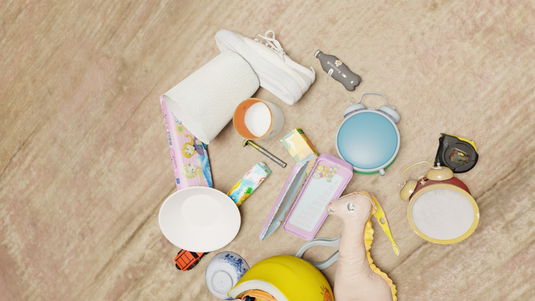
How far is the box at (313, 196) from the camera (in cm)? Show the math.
Opposite edges: (339, 158), (297, 236)
Actual size ≈ 17.4 cm
Apparent size = √((339 − 297)² + (236 − 158)²) = 89 px
Focal length ≈ 380 px
Distance from the camera = focal length × actual size / apparent size = 380 × 17.4 / 89 = 74.3 cm
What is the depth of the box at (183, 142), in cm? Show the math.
Opposite edges: (162, 95), (180, 189)
Actual size ≈ 21.8 cm
Apparent size = √((180 − 162)² + (189 − 95)²) = 96 px
Distance from the camera = focal length × actual size / apparent size = 380 × 21.8 / 96 = 86.3 cm
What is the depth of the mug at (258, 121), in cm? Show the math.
Opposite edges: (232, 119), (284, 119)
Actual size ≈ 10.7 cm
Apparent size = 284 − 232 = 52 px
Distance from the camera = focal length × actual size / apparent size = 380 × 10.7 / 52 = 78.2 cm
